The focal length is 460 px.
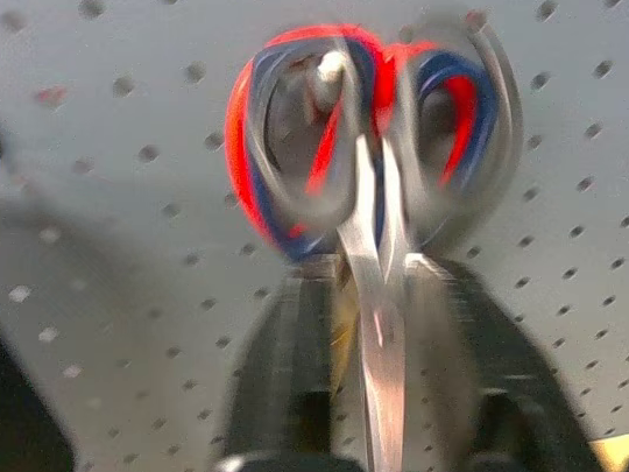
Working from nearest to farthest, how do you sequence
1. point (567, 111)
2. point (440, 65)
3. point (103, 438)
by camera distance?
point (440, 65) < point (567, 111) < point (103, 438)

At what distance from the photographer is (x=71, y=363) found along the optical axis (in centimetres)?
22.0

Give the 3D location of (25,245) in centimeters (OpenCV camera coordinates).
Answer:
(-11.3, 0.4, 18.3)

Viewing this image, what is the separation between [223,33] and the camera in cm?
14.9

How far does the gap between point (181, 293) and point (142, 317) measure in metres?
0.023

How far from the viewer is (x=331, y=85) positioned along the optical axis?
0.131 m

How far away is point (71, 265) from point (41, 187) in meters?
0.035

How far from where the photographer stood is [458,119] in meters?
0.167

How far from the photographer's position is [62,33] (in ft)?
0.478

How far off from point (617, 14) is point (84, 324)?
244 mm

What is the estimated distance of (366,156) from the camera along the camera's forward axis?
0.129 meters

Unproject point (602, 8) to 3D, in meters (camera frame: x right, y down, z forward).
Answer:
(0.100, -0.079, 0.151)

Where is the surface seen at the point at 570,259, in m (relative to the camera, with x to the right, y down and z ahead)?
(0.122, 0.011, 0.212)

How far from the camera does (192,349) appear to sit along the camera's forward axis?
0.729 ft

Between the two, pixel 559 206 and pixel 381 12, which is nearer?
pixel 381 12

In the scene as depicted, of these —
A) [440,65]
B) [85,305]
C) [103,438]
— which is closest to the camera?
[440,65]

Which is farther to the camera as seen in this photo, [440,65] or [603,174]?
[603,174]

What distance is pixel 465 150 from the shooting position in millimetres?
169

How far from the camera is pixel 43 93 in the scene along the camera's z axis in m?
0.154

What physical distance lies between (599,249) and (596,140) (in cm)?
5.9

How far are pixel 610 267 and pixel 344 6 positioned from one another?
17.7 cm

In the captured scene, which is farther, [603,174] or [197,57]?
[603,174]

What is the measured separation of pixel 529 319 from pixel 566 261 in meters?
0.038
